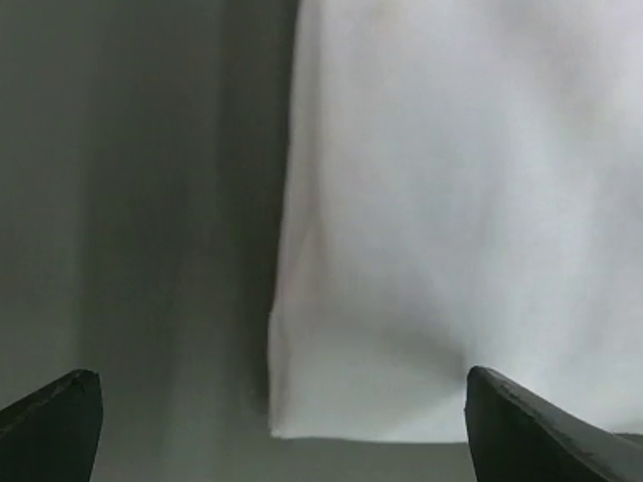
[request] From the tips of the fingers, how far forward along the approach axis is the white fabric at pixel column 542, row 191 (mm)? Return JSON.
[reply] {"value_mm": 38}
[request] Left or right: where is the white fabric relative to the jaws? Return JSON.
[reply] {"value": "right"}
